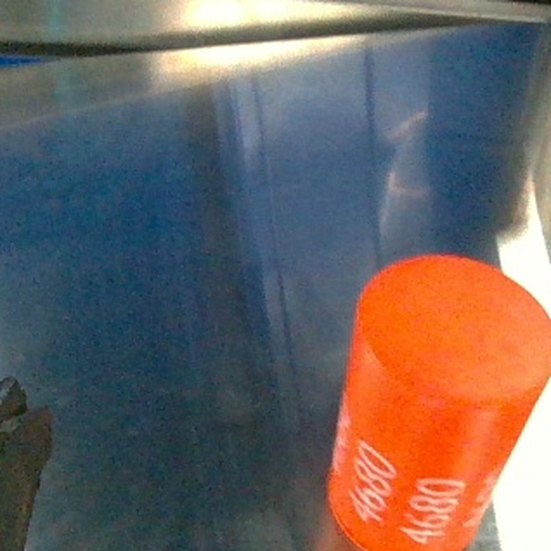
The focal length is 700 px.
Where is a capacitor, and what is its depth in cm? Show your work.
Position in the image: (446, 411)
Opposite edges: (347, 371), (512, 449)
Size in pixels = sqrt((512 - 347)**2 + (449 - 371)**2) = 183 px
True size ~ 4.4 cm
Distance from the camera = focal length * true size / size in pixels = 700 * 4.4 / 183 = 16.8 cm
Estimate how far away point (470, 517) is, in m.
0.19
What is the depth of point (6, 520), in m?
0.09
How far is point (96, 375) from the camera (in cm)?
26.2
